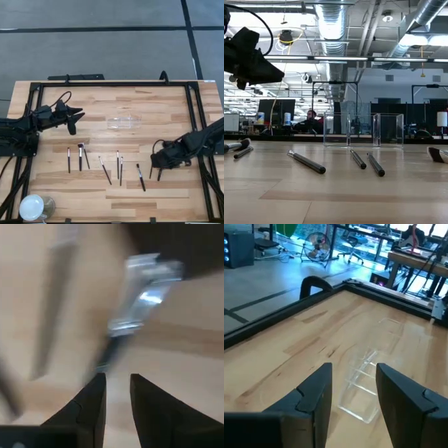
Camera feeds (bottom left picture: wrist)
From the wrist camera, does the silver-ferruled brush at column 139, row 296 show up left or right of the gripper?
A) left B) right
B) right
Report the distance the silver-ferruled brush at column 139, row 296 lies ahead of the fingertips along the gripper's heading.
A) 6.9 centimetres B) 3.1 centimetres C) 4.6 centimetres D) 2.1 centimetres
B) 3.1 centimetres
